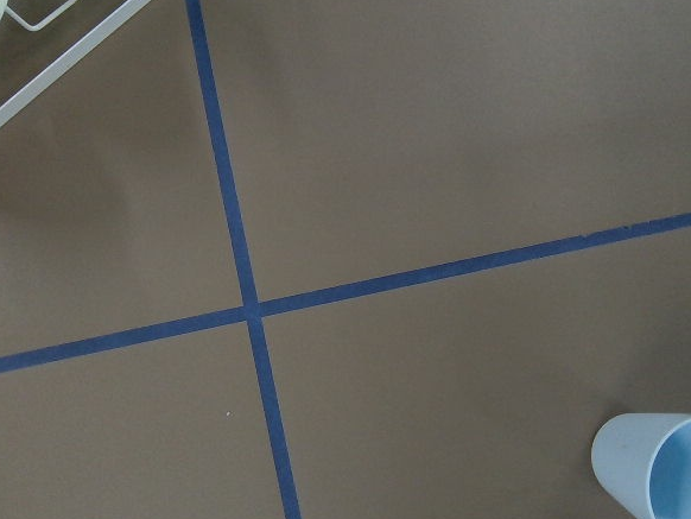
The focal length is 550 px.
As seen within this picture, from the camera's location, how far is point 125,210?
1.226ft

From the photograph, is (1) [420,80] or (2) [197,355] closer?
(2) [197,355]

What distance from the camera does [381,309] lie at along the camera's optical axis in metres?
0.37

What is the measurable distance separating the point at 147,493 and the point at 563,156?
361mm

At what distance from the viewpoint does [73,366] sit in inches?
14.21

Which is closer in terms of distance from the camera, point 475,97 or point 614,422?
point 614,422

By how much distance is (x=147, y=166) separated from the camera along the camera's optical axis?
377 millimetres

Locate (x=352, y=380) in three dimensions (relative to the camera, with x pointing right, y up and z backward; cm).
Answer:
(0.4, -8.1, -36.6)

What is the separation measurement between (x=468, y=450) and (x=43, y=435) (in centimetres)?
27.7

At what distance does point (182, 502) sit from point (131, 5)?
0.34 metres

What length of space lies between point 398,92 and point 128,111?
186 millimetres

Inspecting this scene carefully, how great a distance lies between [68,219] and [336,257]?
0.594 ft

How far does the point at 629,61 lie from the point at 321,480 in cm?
36.5

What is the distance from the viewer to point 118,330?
0.36 metres

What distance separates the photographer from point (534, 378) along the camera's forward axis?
37.1 centimetres

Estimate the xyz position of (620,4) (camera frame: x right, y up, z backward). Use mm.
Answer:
(201, 187, -404)

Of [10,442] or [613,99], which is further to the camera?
[613,99]

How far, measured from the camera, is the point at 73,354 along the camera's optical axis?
1.187ft

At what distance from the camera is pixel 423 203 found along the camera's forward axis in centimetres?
38.1

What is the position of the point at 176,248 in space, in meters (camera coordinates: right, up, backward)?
(-0.113, 0.007, -0.372)

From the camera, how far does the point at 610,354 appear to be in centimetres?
37.4
